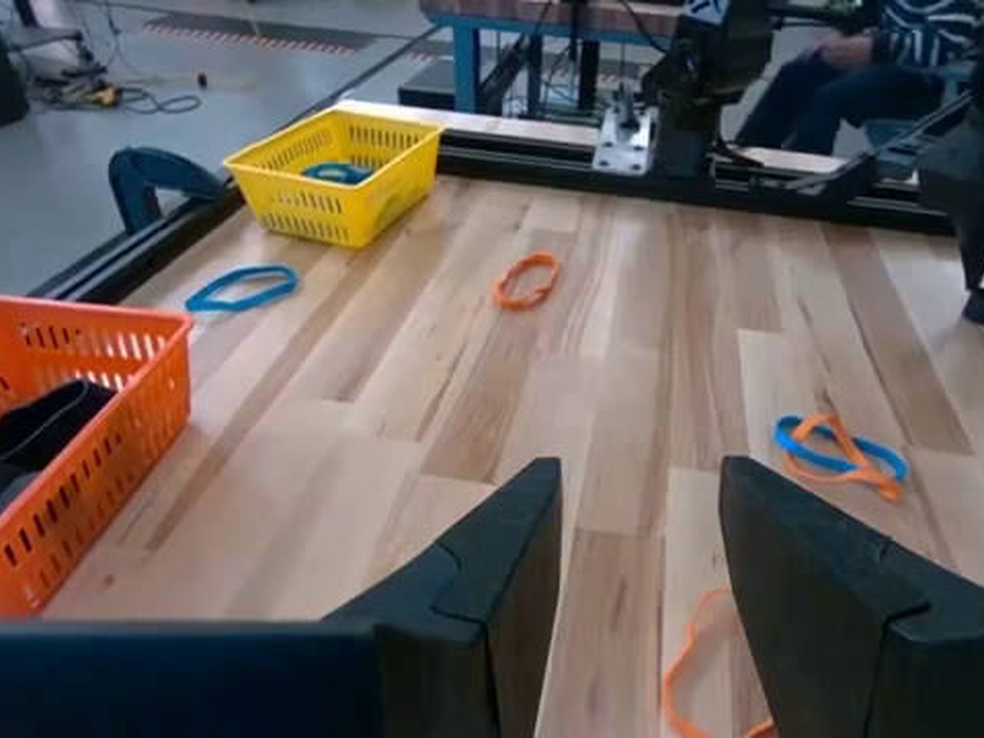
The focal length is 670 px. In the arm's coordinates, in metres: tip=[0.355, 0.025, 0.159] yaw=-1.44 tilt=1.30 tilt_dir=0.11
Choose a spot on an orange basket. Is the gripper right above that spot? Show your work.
Orange basket: pixel (13, 347)
Spot straight below the gripper: below the picture
Gap right in the picture ≈ -0.298 m
Gap up in the picture ≈ 0.204 m
Picture right, in the arm's axes = (cos(yaw), sin(yaw)) = (cos(-1.44), sin(-1.44)) = (0.130, -0.991)
Picture up, in the arm's axes = (-sin(yaw), cos(yaw)) = (0.991, 0.130)
Move = gap right * picture right + gap up * picture up = -0.298 * (0.130, -0.991) + 0.204 * (0.991, 0.130) = (0.163, 0.322) m
Goal = tip + move = (0.355, 0.025) + (0.163, 0.322) = (0.518, 0.347) m
Length of the move = sqrt(0.163^2 + 0.322^2) = 0.361 m
Lined up (within 0.02 m)? 0.361 >= 0.02, so no
